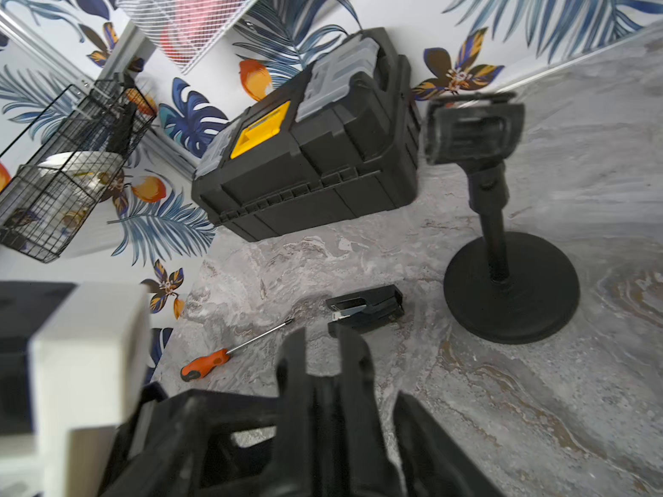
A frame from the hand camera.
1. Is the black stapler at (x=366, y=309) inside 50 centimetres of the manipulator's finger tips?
Yes.
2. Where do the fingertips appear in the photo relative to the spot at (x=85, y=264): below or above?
The fingertips appear below the spot at (x=85, y=264) in the photo.
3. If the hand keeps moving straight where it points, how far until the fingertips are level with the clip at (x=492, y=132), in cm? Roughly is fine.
Something like 11 centimetres.
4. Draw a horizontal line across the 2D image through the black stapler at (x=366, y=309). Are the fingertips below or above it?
In the 2D image, the fingertips are below the black stapler at (x=366, y=309).
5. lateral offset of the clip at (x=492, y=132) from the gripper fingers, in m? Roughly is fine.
It's 0.11 metres to the right.
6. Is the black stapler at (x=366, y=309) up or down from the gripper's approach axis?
You'd move down.
